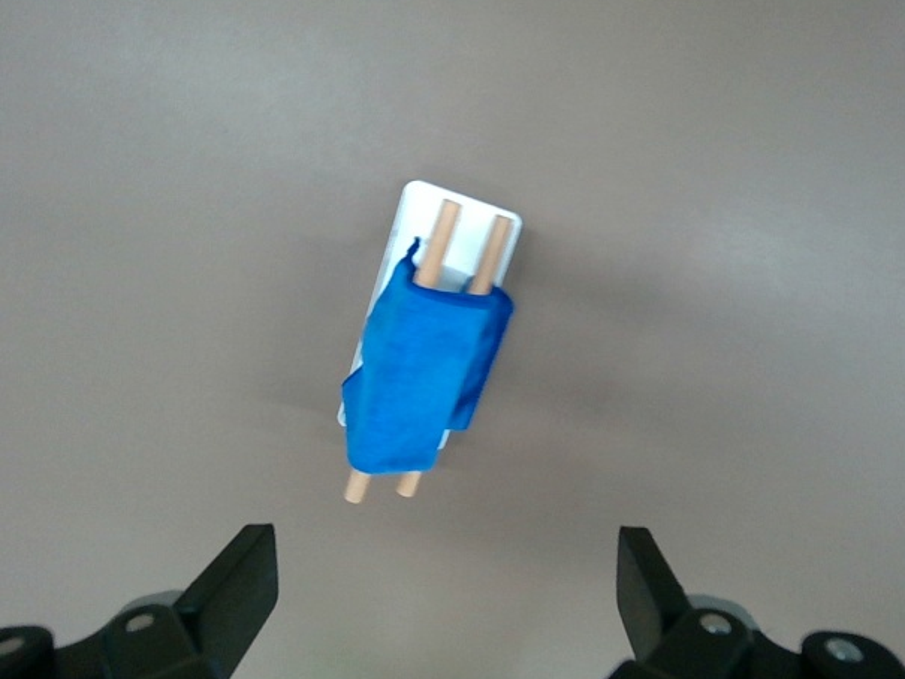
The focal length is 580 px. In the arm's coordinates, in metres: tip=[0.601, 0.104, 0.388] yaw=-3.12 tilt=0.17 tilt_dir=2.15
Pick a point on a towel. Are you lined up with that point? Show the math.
Towel: pixel (430, 343)
Spot straight below the gripper: (435, 345)
Gap right in the image ≈ -0.004 m
Gap up in the image ≈ 0.002 m
Image right, in the arm's axes = (cos(yaw), sin(yaw)) = (cos(-3.12), sin(-3.12)) = (-1.000, -0.022)
Image up, in the arm's axes = (-sin(yaw), cos(yaw)) = (0.022, -1.000)
Move = gap right · image right + gap up · image up = -0.004 · (-1.000, -0.022) + 0.002 · (0.022, -1.000) = (0.004, -0.002) m
New position = tip + move = (0.601, 0.104) + (0.004, -0.002) = (0.605, 0.102) m
Length of the move = √(0.004² + (-0.002)²) = 0.004 m
Lined up (within 0.02 m)? 0.004 < 0.02, so yes
